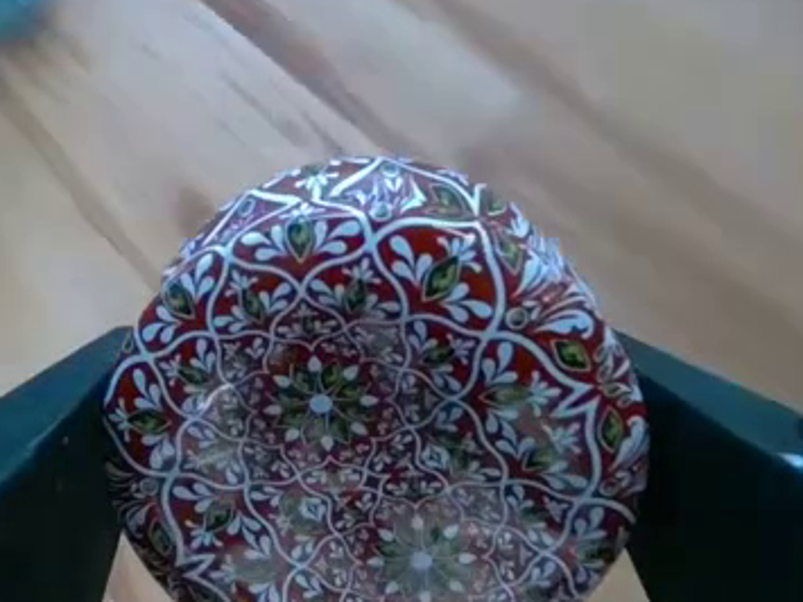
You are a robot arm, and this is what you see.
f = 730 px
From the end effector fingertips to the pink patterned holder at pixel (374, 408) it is 3.0 centimeters.
